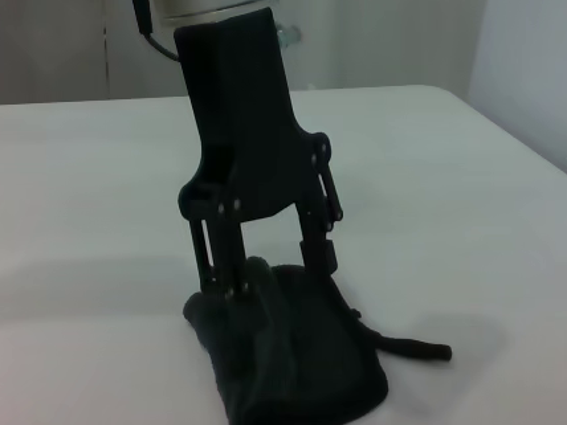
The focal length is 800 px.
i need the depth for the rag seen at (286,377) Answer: around 393 mm
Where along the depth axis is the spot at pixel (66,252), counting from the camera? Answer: around 507 mm
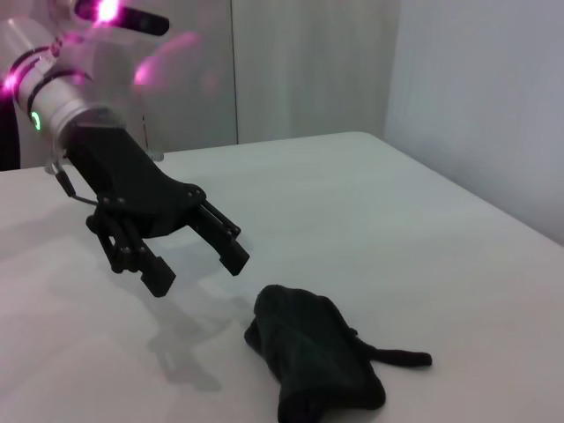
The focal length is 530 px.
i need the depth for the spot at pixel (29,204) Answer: around 591 mm
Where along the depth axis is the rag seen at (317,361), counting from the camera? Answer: around 345 mm
